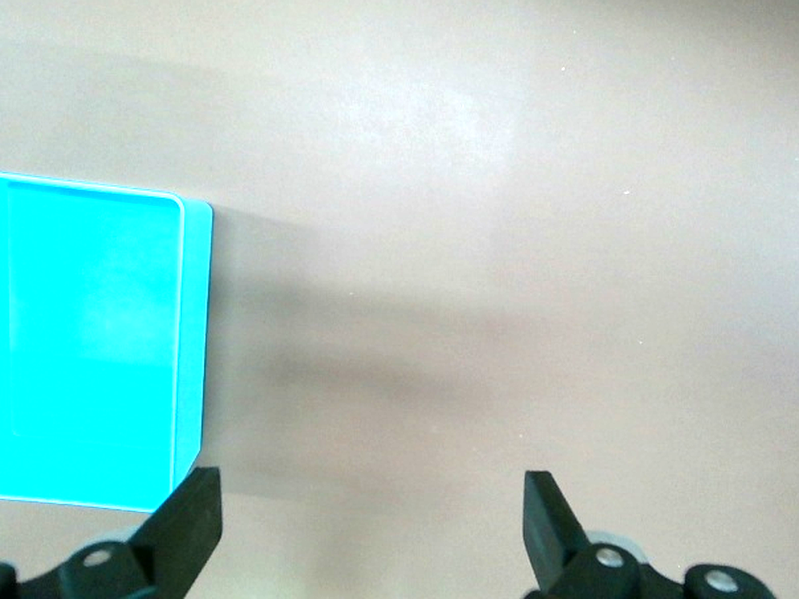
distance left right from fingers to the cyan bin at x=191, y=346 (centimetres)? left 21.8
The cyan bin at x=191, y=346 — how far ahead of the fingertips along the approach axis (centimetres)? 37.4
